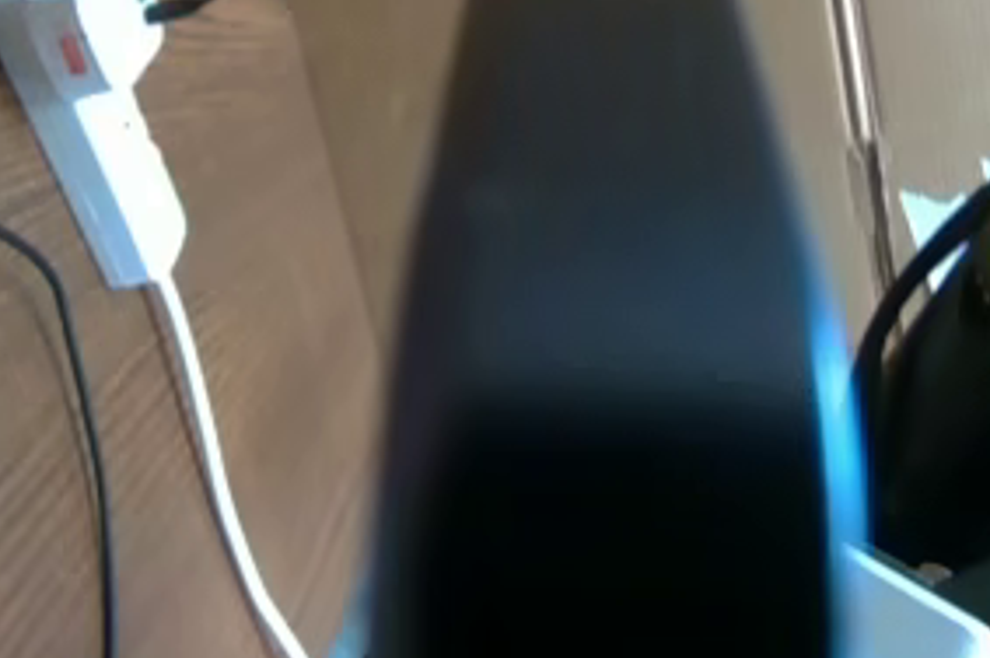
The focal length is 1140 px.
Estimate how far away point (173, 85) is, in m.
0.660
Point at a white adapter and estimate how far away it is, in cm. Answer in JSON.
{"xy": [64, 12], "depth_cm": 46.4}
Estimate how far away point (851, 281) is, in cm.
95.4
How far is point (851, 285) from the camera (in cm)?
95.5
